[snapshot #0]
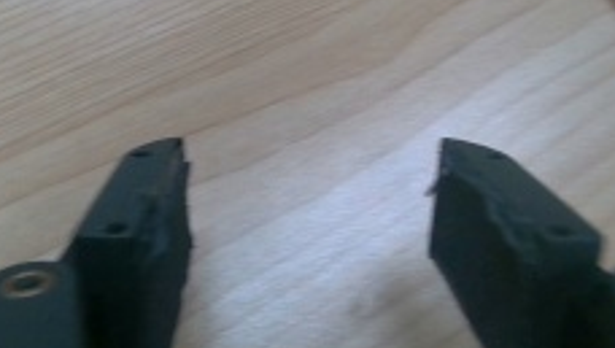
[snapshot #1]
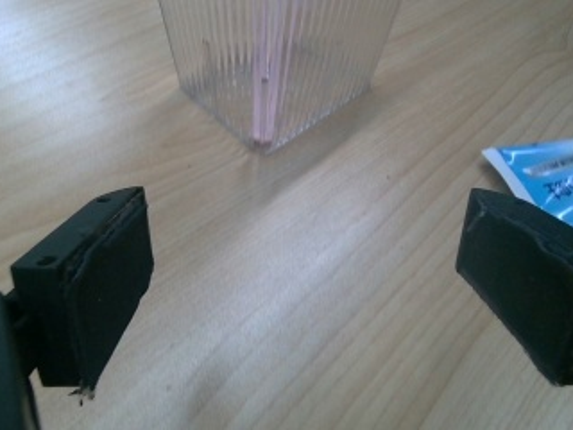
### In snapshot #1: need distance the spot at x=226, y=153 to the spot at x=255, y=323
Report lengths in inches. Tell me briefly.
A string stretched from the spot at x=226, y=153 to the spot at x=255, y=323 would measure 4 inches.

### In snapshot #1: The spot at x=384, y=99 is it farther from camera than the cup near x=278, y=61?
Yes.

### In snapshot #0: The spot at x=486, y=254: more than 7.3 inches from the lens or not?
No.

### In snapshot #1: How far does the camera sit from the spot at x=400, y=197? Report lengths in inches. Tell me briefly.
Measured from the camera, the spot at x=400, y=197 is 8 inches away.

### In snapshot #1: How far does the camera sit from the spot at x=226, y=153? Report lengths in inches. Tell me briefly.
From the lens, the spot at x=226, y=153 is about 8 inches away.

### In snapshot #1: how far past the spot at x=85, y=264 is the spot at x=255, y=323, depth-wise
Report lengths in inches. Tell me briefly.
The spot at x=255, y=323 sits deeper in the scene than the spot at x=85, y=264, by 4 inches.

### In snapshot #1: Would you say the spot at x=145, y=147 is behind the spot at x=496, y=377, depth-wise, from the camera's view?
Yes.

